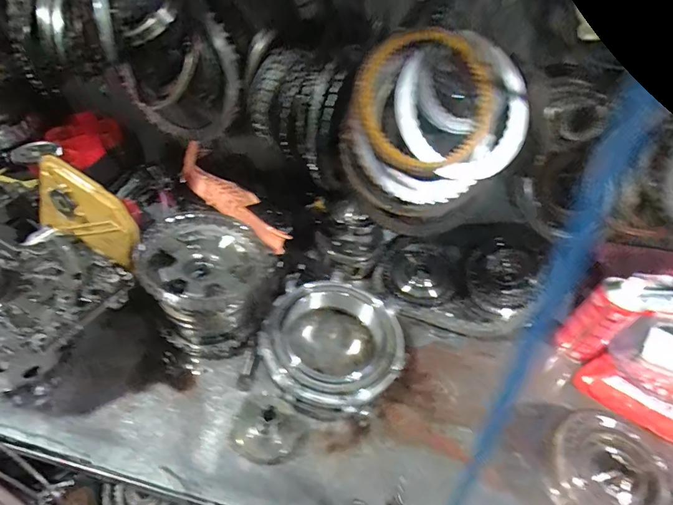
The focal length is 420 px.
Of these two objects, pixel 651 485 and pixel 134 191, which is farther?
pixel 134 191

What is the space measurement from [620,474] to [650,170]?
43.4cm

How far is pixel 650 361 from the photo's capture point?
2.431 feet

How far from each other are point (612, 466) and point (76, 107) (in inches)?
53.04

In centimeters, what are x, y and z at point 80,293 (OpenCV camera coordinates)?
(-36.8, 5.9, 61.1)

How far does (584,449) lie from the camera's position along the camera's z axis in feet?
1.97

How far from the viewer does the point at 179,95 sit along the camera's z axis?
0.72 m

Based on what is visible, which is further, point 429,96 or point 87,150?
point 87,150

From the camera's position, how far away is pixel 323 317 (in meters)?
0.80

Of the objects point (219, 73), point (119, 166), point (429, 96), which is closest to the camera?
point (429, 96)

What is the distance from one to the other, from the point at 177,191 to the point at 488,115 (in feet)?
2.28

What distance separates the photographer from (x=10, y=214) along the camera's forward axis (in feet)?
2.72

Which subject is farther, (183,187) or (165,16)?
(183,187)

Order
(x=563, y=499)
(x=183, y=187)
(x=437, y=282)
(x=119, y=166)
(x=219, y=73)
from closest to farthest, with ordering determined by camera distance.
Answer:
(x=563, y=499) < (x=219, y=73) < (x=437, y=282) < (x=183, y=187) < (x=119, y=166)

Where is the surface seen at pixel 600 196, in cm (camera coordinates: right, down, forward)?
(42.4, -9.0, 68.3)

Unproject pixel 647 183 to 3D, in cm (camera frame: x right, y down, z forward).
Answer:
(46.1, -10.2, 63.1)

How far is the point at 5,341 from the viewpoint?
1.778 feet

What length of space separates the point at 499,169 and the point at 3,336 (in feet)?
2.24

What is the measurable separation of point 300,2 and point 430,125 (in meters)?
0.34

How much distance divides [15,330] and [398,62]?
23.46 inches

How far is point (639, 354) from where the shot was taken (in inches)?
29.55

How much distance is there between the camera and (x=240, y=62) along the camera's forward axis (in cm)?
71.3

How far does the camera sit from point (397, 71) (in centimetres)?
51.9
